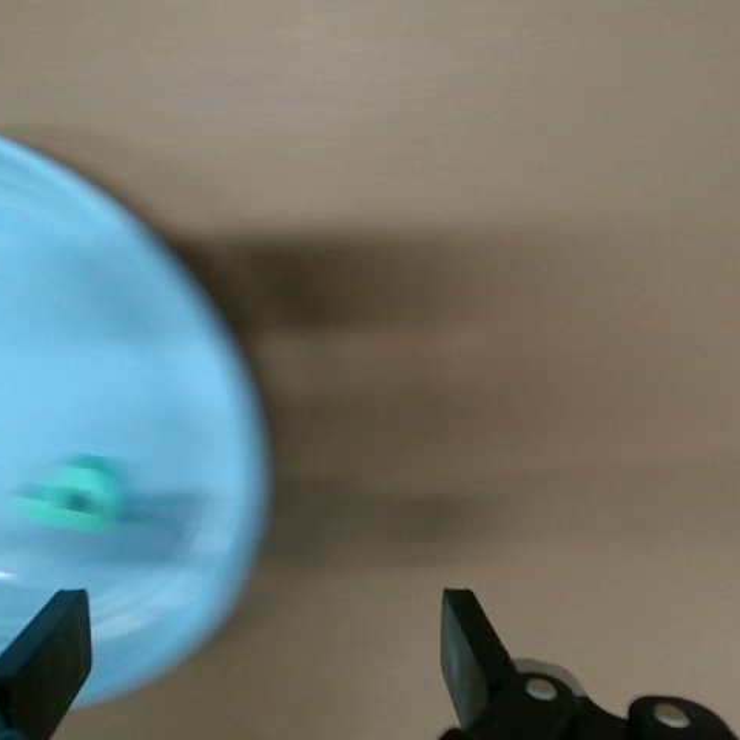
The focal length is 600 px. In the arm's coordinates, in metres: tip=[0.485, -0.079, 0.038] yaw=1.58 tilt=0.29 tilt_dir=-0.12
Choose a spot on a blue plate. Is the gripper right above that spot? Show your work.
Blue plate: at (34, 424)
Spot straight below the gripper: (280, 509)
Gap right in the image: about -0.079 m
Gap up in the image: about 0.034 m
Image right, in the arm's axes = (cos(yaw), sin(yaw)) = (cos(1.58), sin(1.58)) = (-0.009, 1.000)
Image up, in the arm's axes = (-sin(yaw), cos(yaw)) = (-1.000, -0.009)
Move = gap right * image right + gap up * image up = -0.079 * (-0.009, 1.000) + 0.034 * (-1.000, -0.009) = (-0.033, -0.079) m
Goal = tip + move = (0.485, -0.079) + (-0.033, -0.079) = (0.452, -0.158) m
Length of the move = sqrt((-0.033)^2 + (-0.079)^2) = 0.086 m
Lined up (within 0.02 m)? 0.086 >= 0.02, so no
